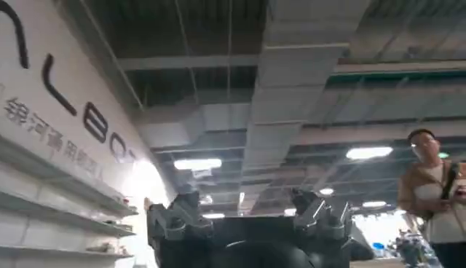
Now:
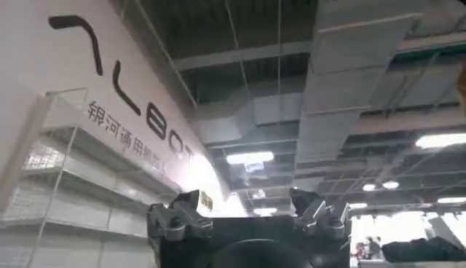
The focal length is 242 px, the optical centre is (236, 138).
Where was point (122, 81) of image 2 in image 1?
[54, 78]
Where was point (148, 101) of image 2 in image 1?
[86, 101]
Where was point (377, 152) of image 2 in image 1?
[316, 162]
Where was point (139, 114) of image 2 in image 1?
[74, 115]
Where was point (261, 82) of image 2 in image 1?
[211, 90]
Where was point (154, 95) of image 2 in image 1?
[94, 94]
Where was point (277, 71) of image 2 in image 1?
[226, 80]
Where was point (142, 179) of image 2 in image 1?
[73, 186]
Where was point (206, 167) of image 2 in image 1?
[151, 172]
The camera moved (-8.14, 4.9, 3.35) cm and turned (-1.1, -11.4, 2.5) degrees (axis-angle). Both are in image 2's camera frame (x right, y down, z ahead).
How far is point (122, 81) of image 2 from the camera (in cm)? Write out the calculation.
Same point in image 1: (54, 78)
Lens distortion: small
Without the rotation = (54, 78) rotated by (1.1, 11.4, -2.5) degrees = (118, 86)
Shift in y = 86 - 81 = 5 px, too small to triangulate
Depth by eye ~ 305.3 cm
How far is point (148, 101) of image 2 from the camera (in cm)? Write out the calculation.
Same point in image 1: (86, 101)
Lens distortion: small
Without the rotation = (86, 101) rotated by (1.1, 11.4, -2.5) degrees = (144, 105)
Shift in x = 144 - 148 = -4 px, too small to triangulate
Depth by eye ~ 368.7 cm
